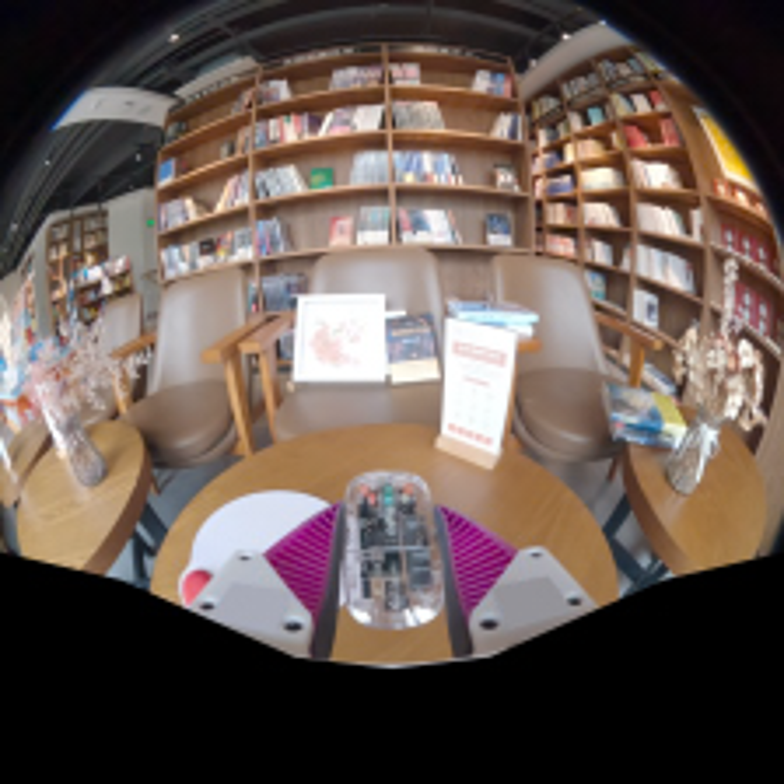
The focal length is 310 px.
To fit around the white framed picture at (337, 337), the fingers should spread 0.291 m.
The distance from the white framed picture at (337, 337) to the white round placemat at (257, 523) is 0.713 m.
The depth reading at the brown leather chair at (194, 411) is 0.830 m.
